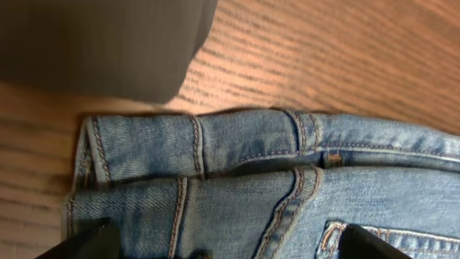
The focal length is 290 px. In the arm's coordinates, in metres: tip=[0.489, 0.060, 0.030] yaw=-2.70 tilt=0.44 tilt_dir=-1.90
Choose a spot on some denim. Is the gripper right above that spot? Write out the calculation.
Denim: at (233, 191)
Spot straight below the gripper: (211, 206)
Gap right in the image ~ 0.010 m
Gap up in the image ~ 0.005 m
Image right, in the arm's axes = (cos(yaw), sin(yaw)) = (cos(-2.70), sin(-2.70)) = (-0.904, -0.427)
Image up, in the arm's axes = (-sin(yaw), cos(yaw)) = (0.427, -0.904)
Move = gap right * image right + gap up * image up = 0.010 * (-0.904, -0.427) + 0.005 * (0.427, -0.904) = (-0.007, -0.009) m
Goal = tip + move = (0.489, 0.060) + (-0.007, -0.009) = (0.482, 0.051) m
Length of the move = sqrt((-0.007)**2 + (-0.009)**2) = 0.011 m
Lined up (within 0.02 m)? 0.011 < 0.02, so yes
